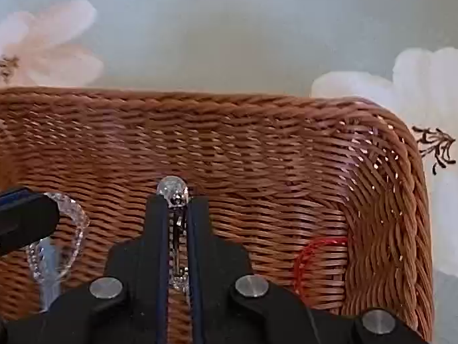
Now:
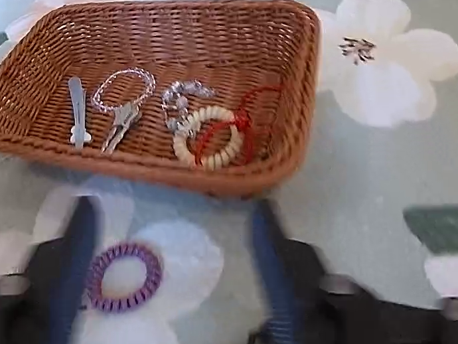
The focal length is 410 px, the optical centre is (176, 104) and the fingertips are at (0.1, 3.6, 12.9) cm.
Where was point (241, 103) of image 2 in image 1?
[295, 277]
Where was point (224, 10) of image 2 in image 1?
[257, 118]
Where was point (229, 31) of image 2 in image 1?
[265, 147]
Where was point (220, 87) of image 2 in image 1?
[258, 235]
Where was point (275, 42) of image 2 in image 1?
[337, 164]
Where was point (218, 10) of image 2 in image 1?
[249, 118]
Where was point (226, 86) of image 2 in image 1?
[267, 233]
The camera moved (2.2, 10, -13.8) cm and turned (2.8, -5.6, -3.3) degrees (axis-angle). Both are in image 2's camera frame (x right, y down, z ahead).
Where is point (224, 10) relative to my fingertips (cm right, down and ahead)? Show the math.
In image 1: (257, 118)
Lens distortion: small
Corrected for the turn = (257, 118) rotated by (-2.8, 5.6, 3.3) degrees = (298, 145)
Parallax in y = 145 - 10 = 135 px
Pixels from centre = 145 - 104 = 41 px
Depth = (focal length * move down - pixels from centre * move ahead) / parallax = (410 * 10 - 41 * (-13.8)) / 135 = (4100 - (-565.8)) / 135 = 4665.8 / 135 = 34.6 cm
Right of the camera ≈ 4.1 cm
Down from the camera ≈ -8.1 cm
Offset = (right, down, depth) - fingertips = (4.1, -8.1, 34.6) - (0.1, 3.6, 12.9) = (4.0, -11.7, 21.7) cm
Would closing now pinch that exact spot? no
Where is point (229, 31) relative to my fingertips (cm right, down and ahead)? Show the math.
In image 1: (265, 147)
Lens distortion: small
Corrected for the turn = (265, 147) rotated by (-2.8, 5.6, 3.3) degrees = (305, 175)
Parallax in y = 175 - 31 = 144 px
Pixels from centre = 175 - 104 = 71 px
Depth = (focal length * move down - pixels from centre * move ahead) / parallax = (410 * 10 - 71 * (-13.8)) / 144 = (4100 - (-979.8)) / 144 = 5079.8 / 144 = 35.3 cm
Right of the camera ≈ 4.7 cm
Down from the camera ≈ -6.4 cm
Offset = (right, down, depth) - fingertips = (4.7, -6.4, 35.3) - (0.1, 3.6, 12.9) = (4.6, -10.0, 22.4) cm
Would closing now pinch that exact spot? no
